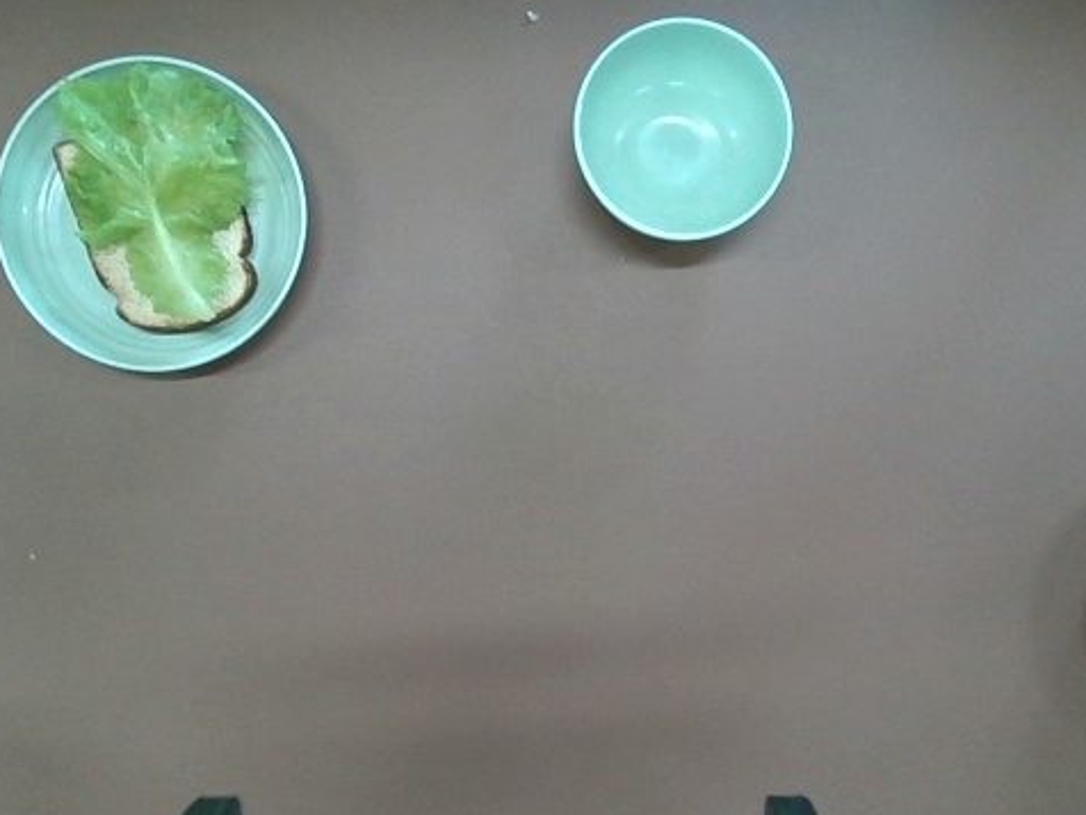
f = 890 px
I'd like to know the width of the mint bowl at (683, 108).
a) 13.8 centimetres
b) 26.6 centimetres
a

What's the depth to the mint bowl at (683, 108)?
a) 28.7 centimetres
b) 57.1 centimetres
c) 14.5 centimetres
d) 7.3 centimetres
b

